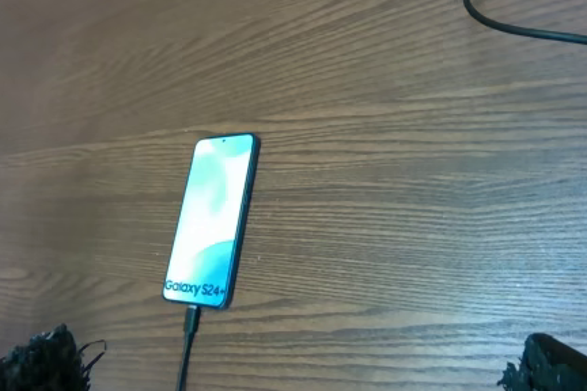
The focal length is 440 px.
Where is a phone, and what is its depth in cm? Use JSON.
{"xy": [211, 224], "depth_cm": 39.5}
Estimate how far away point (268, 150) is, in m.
0.40
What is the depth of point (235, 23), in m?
0.48
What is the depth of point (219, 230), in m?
0.39
